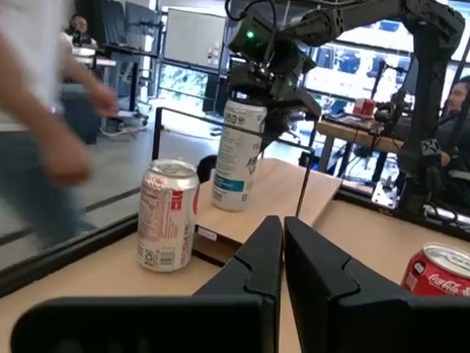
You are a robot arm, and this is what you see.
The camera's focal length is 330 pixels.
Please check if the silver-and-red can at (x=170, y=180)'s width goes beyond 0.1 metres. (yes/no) no
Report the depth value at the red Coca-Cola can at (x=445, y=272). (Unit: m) around 0.277 metres
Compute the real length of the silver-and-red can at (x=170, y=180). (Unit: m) around 0.131 metres
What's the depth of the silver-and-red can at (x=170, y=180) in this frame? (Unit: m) around 0.363 metres
